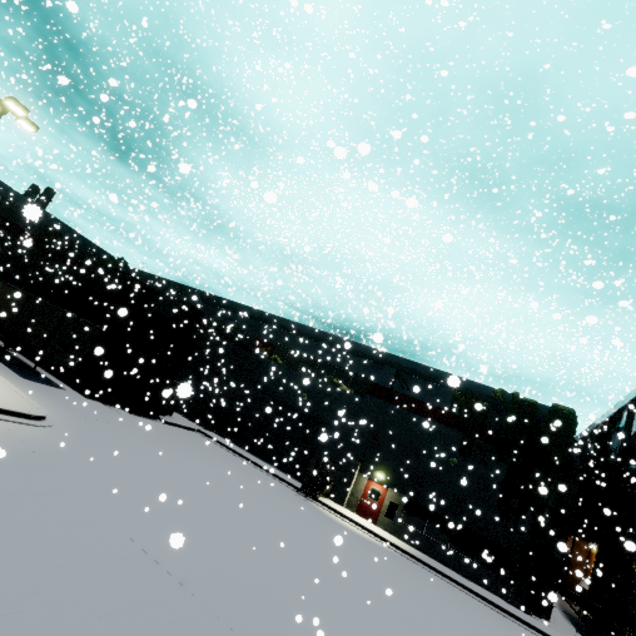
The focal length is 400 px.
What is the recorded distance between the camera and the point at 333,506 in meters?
26.1

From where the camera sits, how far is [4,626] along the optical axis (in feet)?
18.8

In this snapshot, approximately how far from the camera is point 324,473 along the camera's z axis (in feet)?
91.2

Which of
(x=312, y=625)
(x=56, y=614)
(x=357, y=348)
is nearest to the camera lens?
(x=56, y=614)

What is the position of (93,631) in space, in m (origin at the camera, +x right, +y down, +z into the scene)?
(-3.53, 4.90, 6.48)

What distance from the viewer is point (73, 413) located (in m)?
18.7

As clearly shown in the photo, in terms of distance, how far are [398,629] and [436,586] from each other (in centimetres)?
864

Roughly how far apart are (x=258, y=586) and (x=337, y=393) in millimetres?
20238

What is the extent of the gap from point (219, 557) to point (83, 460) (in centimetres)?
589

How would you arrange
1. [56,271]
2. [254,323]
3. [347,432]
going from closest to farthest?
[347,432] < [254,323] < [56,271]

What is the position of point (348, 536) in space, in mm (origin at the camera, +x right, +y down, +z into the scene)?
(1509, 11123, 21340)

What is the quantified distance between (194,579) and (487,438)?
21.5 m

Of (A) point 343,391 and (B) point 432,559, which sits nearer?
(B) point 432,559

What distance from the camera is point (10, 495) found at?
30.0 feet

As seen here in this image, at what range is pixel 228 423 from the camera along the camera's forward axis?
32799 mm

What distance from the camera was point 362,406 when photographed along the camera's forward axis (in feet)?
97.7

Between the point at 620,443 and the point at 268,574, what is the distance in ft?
104

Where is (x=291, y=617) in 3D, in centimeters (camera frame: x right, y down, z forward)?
(-67, 715, 1007)

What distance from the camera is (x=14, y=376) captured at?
20.4 metres

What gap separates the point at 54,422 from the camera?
1571 centimetres

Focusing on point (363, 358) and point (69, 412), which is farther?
point (363, 358)

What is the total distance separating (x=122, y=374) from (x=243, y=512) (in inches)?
535
